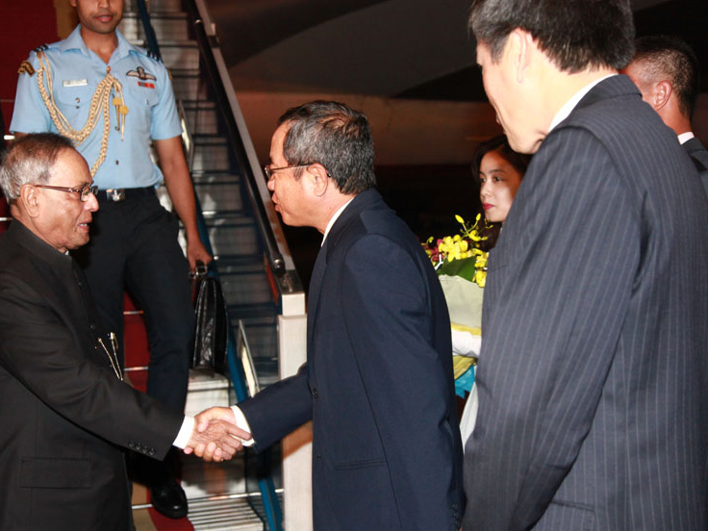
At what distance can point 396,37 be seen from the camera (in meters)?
13.1

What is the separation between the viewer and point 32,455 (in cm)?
223

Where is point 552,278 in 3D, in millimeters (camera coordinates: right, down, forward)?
(300, 20, 1296)

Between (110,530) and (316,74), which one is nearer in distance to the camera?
(110,530)

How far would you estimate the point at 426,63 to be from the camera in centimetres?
1297

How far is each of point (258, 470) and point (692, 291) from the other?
2764 mm

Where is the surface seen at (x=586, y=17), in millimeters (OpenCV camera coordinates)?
(378, -403, 1397)

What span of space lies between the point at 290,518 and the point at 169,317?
0.97 m

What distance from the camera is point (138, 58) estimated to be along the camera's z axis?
385cm

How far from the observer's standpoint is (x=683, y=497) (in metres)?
1.37

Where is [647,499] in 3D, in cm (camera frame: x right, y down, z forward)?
(46, 37, 135)

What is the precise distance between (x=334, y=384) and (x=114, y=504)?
0.81m

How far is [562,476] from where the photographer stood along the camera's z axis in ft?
4.38

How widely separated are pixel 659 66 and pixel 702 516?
4.54ft

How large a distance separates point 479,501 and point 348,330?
2.15 ft

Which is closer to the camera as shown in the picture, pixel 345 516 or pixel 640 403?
pixel 640 403

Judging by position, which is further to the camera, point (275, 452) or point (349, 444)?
point (275, 452)

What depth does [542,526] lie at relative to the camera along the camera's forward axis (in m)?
1.39

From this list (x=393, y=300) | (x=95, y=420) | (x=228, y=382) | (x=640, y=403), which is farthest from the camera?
(x=228, y=382)

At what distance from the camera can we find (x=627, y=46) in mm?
1451

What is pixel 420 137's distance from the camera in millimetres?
13333

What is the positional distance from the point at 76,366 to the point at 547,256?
4.80ft

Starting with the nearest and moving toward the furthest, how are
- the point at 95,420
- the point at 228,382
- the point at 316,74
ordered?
the point at 95,420
the point at 228,382
the point at 316,74
